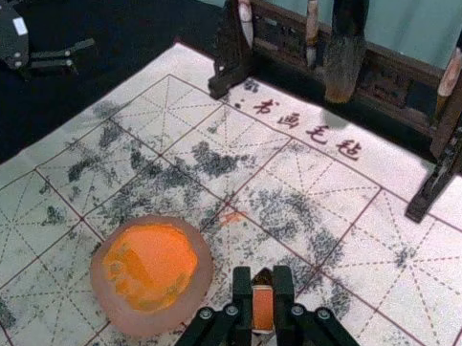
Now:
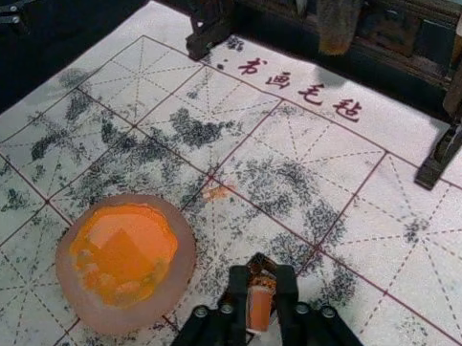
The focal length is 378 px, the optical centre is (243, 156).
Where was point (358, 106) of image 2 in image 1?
[358, 146]
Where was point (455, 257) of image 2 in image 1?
[438, 282]
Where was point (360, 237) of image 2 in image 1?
[355, 261]
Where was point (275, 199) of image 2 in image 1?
[282, 225]
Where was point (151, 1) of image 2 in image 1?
[177, 44]
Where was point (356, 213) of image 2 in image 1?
[353, 240]
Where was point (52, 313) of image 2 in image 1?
[84, 317]
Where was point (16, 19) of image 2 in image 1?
[69, 62]
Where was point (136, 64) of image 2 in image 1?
[162, 100]
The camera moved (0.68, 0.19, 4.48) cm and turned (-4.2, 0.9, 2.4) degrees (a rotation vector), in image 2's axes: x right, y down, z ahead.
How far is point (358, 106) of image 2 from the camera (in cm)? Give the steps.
Same point in image 1: (358, 146)
Lens distortion: small
With the camera's turn undone = (358, 146) rotated by (4.2, -0.9, -2.4) degrees = (351, 114)
Disparity in y = 114 - 106 = 8 px, too small to triangulate
Depth by eye ≈ 32.0 cm
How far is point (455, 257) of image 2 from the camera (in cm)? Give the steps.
Same point in image 1: (438, 282)
Lens distortion: small
With the camera's turn undone = (438, 282) rotated by (4.2, -0.9, -2.4) degrees = (431, 243)
Disparity in x = 431 - 455 = -24 px
Pixels from centre = 431 - 243 = 188 px
Depth = (focal length × move right - pixels from centre × move ahead) / disparity = (378 × 0.68 - 188 × 4.48) / (-24) = (257.04 - 842.24) / (-24) = -585.2 / (-24) = 24.4 cm
